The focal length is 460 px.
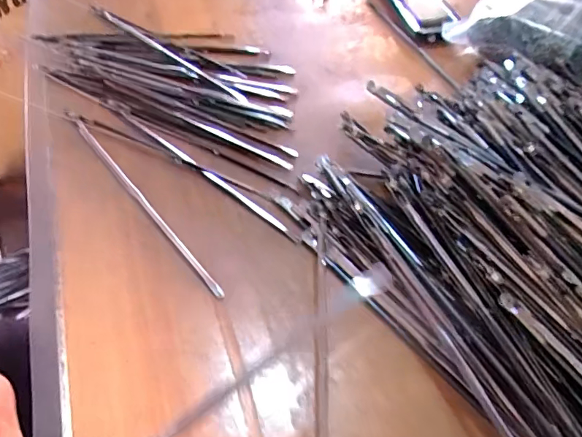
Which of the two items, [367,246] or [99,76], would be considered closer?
[367,246]

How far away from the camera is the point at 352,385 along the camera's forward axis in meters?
0.248

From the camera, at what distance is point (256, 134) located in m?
0.346

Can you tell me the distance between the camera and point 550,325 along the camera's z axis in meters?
0.242

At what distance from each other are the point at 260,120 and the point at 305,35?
0.124 metres

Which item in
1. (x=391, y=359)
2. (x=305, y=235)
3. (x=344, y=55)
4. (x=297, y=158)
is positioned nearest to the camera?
(x=391, y=359)

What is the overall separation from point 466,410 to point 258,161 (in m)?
0.199

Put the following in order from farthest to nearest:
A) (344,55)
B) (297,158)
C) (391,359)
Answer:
(344,55) > (297,158) > (391,359)

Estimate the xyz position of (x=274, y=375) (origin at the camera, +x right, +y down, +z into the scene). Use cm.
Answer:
(-0.9, 8.3, 24.4)

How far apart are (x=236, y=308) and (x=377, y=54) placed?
0.920 feet

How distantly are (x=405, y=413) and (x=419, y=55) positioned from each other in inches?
12.81

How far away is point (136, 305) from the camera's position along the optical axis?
0.256 m

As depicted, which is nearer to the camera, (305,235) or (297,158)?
(305,235)

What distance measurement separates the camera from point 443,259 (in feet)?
0.860

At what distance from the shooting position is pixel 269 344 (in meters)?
0.256

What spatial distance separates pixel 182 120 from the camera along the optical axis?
1.126ft

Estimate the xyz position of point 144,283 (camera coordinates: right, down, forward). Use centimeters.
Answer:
(-8.5, 3.8, 26.5)

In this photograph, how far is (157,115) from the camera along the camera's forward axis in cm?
34.3

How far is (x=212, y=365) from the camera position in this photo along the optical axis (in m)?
0.242

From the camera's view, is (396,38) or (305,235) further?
(396,38)

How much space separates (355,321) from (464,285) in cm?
6.3

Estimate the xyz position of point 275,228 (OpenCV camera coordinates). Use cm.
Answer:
(-1.0, 0.6, 30.2)

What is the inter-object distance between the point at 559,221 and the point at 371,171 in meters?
0.123
